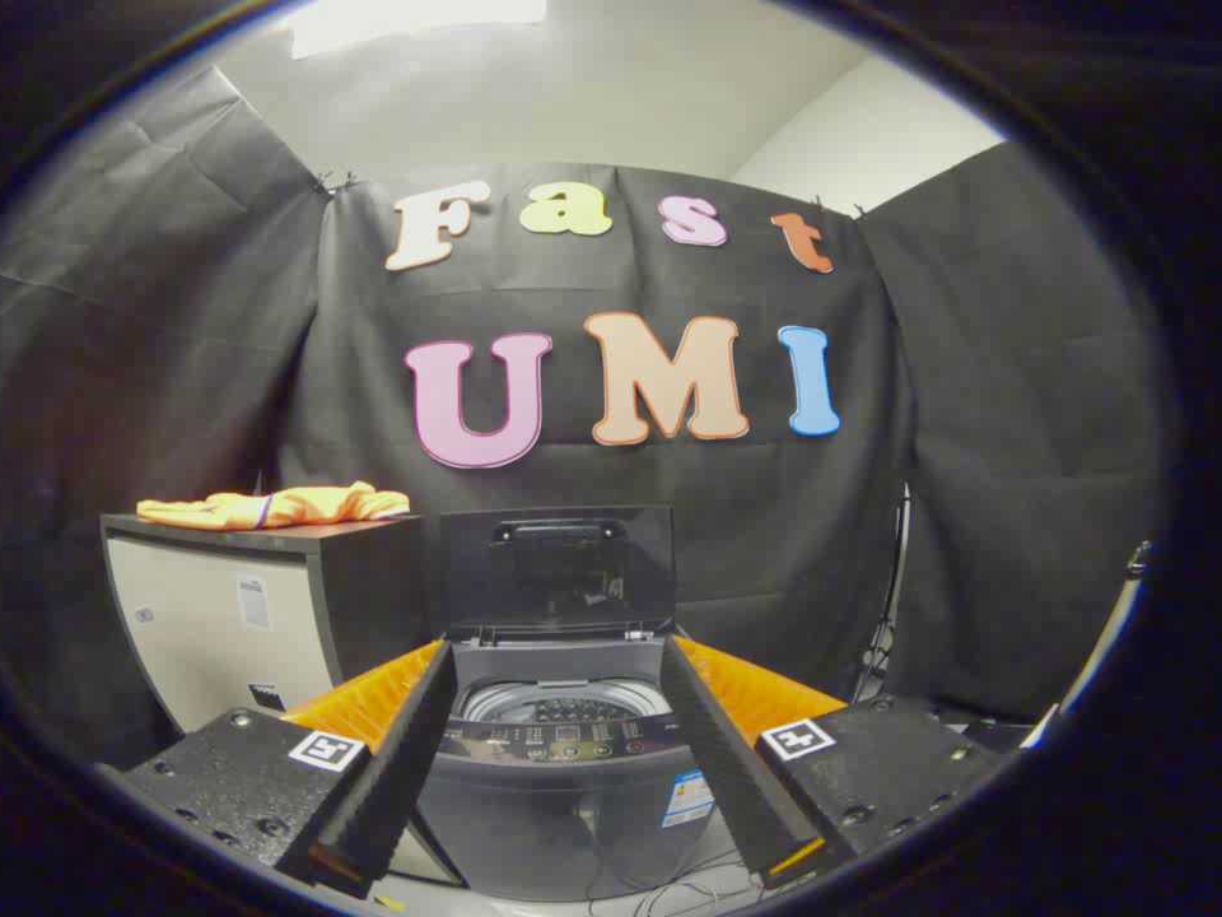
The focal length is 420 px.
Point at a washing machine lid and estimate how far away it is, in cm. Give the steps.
Pixel: (560, 571)
Endpoints: (445, 575), (674, 571)
Apparent size = sqrt((674 - 445)^2 + (575 - 571)^2) = 229 px
Real size: about 33.4 cm
Depth = focal length * real size / apparent size = 420 * 33.4 / 229 = 61.3 cm
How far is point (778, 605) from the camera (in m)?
0.817
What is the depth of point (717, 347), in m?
0.824
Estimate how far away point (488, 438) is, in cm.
80.5
